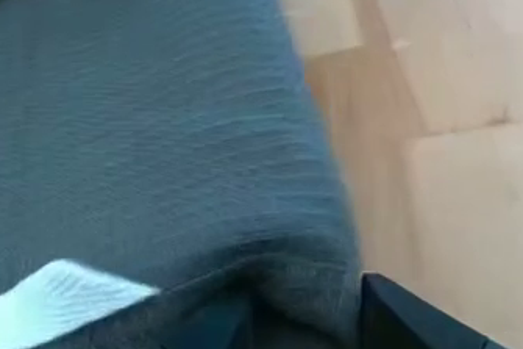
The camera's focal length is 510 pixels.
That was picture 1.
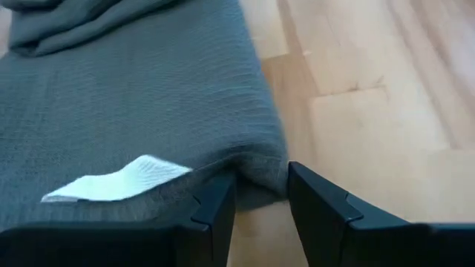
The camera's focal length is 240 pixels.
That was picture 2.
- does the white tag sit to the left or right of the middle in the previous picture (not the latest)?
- left
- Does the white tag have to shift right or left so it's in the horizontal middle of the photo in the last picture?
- right
